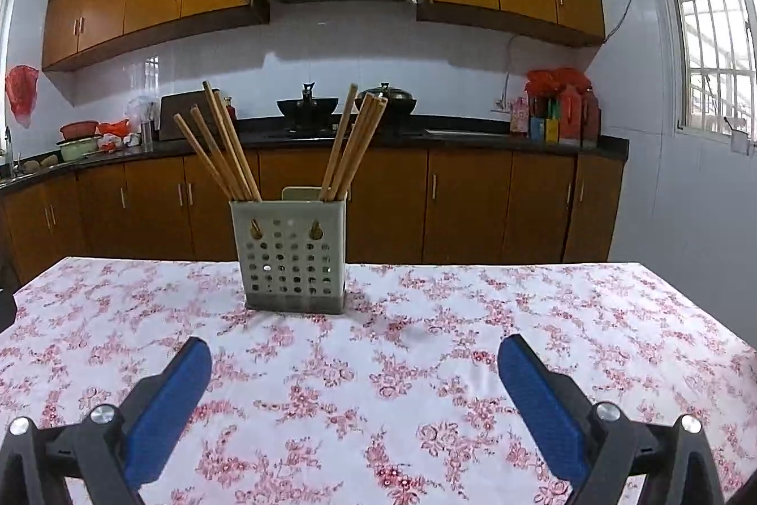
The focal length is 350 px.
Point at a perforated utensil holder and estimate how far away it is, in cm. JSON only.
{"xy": [289, 244], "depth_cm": 39.7}
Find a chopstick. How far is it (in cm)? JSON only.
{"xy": [339, 134], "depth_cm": 32.7}
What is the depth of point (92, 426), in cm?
5.7
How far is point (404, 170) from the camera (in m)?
1.527
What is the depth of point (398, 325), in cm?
40.4
